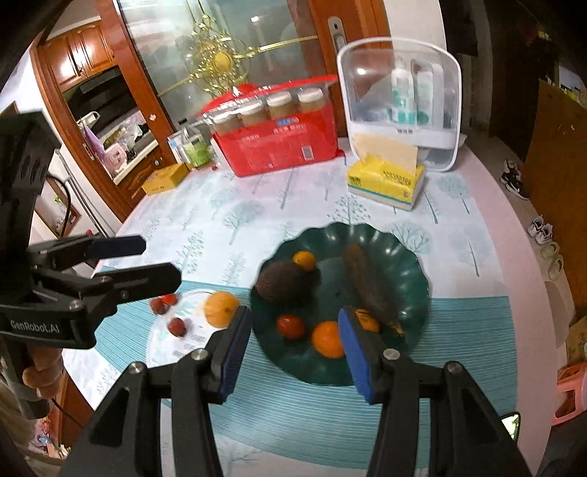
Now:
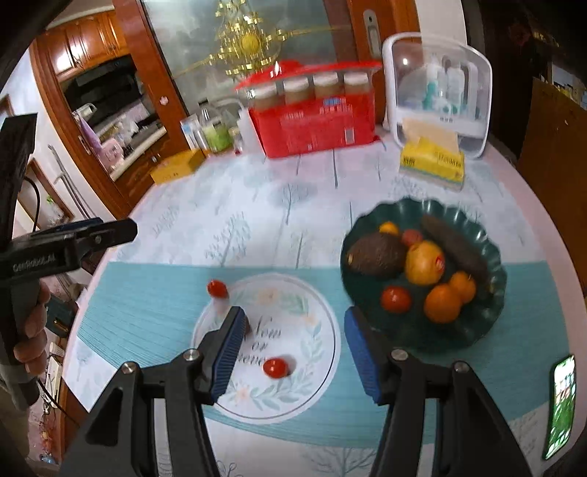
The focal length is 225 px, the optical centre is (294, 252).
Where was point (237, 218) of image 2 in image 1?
[196, 236]
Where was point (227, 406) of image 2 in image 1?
hidden
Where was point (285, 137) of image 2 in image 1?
[246, 158]
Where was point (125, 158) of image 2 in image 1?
[128, 162]
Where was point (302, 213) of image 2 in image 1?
[246, 233]
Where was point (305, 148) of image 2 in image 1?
[266, 166]
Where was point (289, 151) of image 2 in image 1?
[252, 170]
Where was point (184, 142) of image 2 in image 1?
[172, 156]
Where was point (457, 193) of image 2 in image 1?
[408, 213]
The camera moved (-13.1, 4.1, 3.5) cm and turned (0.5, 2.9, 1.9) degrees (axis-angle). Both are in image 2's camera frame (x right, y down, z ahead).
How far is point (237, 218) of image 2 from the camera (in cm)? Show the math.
Match in image 1: (196, 236)
Lens distortion: too large to triangulate
Depth by eye ≈ 41.6 cm
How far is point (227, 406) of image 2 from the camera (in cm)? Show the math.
Match in image 1: hidden, so can't triangulate
Depth by eye ≈ 21.3 cm
